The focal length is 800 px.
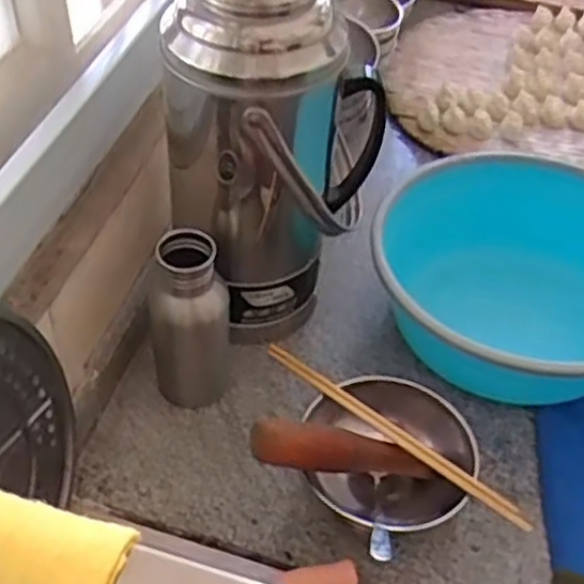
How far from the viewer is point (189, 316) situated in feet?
2.235

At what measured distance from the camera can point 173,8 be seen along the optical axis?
64.7cm

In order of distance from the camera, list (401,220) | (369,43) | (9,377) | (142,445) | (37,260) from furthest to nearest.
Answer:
1. (369,43)
2. (401,220)
3. (142,445)
4. (37,260)
5. (9,377)

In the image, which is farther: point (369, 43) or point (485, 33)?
point (485, 33)

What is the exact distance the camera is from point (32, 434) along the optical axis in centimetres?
60.5

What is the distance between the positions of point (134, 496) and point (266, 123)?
0.337 meters

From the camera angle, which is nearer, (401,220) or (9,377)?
(9,377)

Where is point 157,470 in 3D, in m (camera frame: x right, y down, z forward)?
(-0.121, 0.161, 0.708)

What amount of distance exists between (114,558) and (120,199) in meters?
0.503

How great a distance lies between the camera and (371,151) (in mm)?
764

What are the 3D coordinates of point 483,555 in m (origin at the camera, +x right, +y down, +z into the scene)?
(0.162, 0.222, 0.670)

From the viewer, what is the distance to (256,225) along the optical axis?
755 mm

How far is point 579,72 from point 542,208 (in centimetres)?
43.2

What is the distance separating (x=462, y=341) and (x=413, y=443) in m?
0.098

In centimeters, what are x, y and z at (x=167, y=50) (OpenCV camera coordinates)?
(-9.8, -18.9, 63.3)

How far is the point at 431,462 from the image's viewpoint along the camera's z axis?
647 mm

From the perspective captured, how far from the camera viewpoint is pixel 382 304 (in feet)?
2.867

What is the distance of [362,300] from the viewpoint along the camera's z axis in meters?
0.883

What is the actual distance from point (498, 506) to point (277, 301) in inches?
11.28

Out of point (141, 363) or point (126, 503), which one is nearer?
point (126, 503)

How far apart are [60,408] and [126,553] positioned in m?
0.360

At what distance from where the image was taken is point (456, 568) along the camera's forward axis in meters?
0.662

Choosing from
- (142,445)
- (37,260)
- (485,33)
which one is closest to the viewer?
(37,260)
